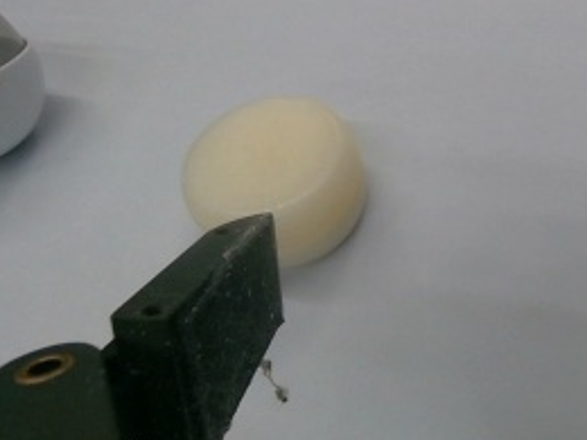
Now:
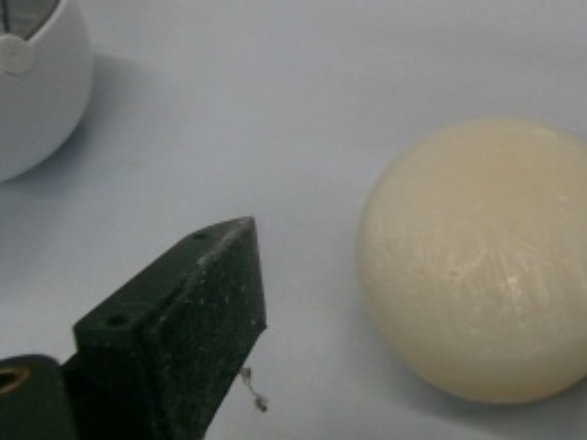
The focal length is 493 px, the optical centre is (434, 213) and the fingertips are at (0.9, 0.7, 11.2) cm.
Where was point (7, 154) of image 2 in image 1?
out of view
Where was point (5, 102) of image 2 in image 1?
out of view
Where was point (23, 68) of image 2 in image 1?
out of view
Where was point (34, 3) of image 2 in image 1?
[6, 49]
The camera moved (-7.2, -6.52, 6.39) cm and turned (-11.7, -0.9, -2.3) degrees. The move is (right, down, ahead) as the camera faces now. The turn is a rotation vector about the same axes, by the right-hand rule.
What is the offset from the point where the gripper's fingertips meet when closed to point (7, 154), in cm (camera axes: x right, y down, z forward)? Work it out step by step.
Match in image 1: out of view, so can't triangulate
Estimated depth: about 14.6 cm
Right of the camera: about -12.8 cm
Down from the camera: about -1.8 cm
From the fingertips = (right, down, depth) - fingertips = (-12.8, -1.8, 14.6) - (0.9, 0.7, 11.2) = (-13.7, -2.5, 3.4) cm
If I closed now, would that point be between the fingertips? no
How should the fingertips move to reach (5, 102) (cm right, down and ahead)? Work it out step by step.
Match in image 1: out of view, so can't triangulate
Estimated depth: about 13.7 cm
Right of the camera: about -12.1 cm
Down from the camera: about -3.1 cm
From the fingertips = (right, down, depth) - fingertips = (-12.1, -3.1, 13.7) - (0.9, 0.7, 11.2) = (-13.0, -3.8, 2.5) cm
If I closed now, would that point be between the fingertips? no
